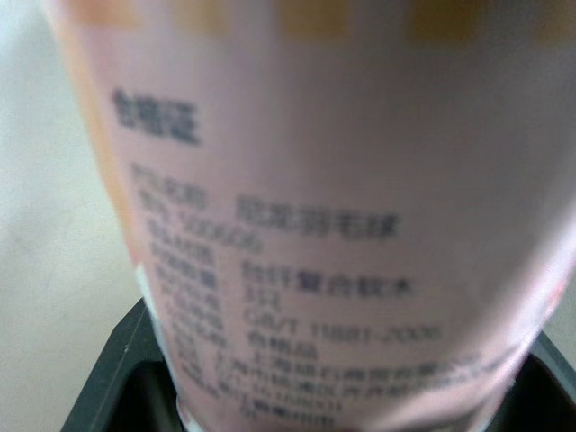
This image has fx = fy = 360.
Prompt: Report the depth value at pixel (306, 71).
Response: 0.040 metres

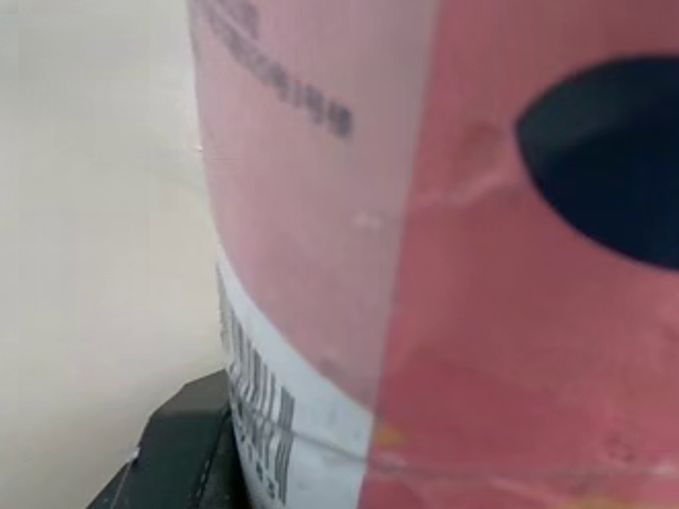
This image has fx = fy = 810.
Prompt: Report the depth value at pixel (552, 487).
Response: 0.052 metres

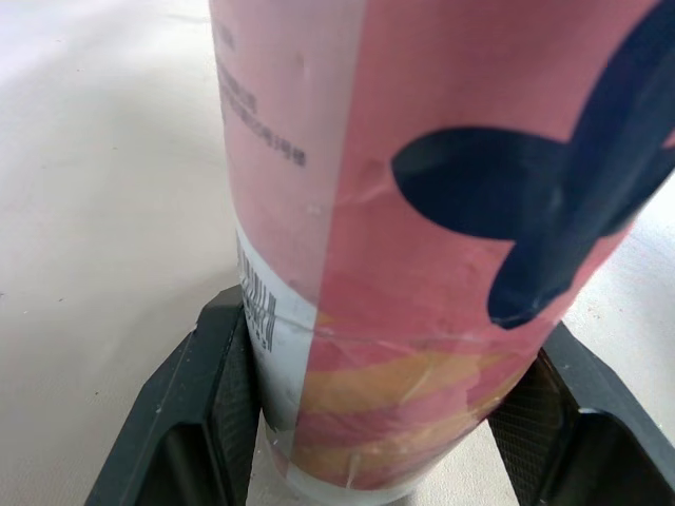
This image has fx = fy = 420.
Prompt: Report the depth value at pixel (427, 481).
Response: 0.079 metres

